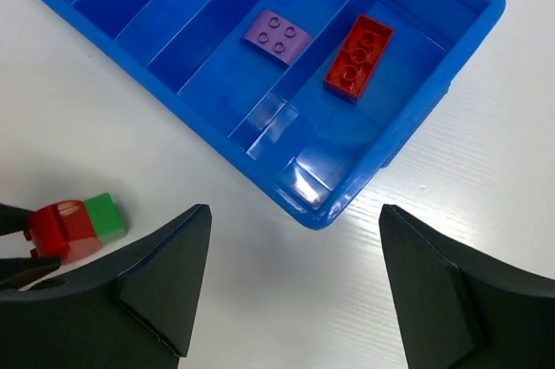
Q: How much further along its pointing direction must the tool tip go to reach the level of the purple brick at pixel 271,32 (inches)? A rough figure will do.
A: about 8 inches
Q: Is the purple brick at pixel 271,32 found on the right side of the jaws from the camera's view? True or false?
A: false
